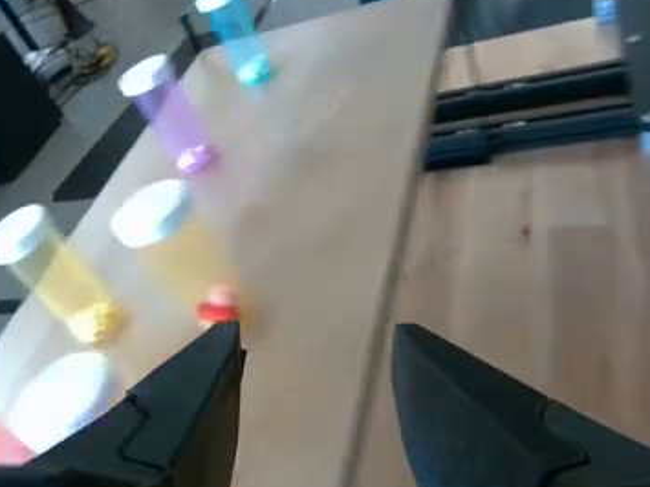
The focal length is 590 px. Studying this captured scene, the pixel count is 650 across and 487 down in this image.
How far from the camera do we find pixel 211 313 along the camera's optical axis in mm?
225

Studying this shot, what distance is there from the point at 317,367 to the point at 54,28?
4.645 meters

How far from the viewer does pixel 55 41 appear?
160.63 inches

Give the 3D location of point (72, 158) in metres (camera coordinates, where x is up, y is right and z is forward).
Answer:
(0.439, -1.305, 2.952)

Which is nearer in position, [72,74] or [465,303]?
[465,303]

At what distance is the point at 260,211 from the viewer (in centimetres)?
28.0

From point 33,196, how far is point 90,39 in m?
1.828

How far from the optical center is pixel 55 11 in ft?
13.450

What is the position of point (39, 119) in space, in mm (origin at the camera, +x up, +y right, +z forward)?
(695, -1608, 3199)

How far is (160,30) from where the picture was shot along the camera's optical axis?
3.735 meters

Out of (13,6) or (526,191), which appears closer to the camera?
(526,191)

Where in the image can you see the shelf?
[323, 132]

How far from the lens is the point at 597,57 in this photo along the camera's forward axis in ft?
1.717

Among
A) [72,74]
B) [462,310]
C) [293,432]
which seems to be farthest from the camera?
[72,74]

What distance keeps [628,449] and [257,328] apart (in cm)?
16.9

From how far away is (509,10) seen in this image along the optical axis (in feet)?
7.243

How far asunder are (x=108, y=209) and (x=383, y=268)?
0.185m

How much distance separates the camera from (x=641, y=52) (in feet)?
1.521
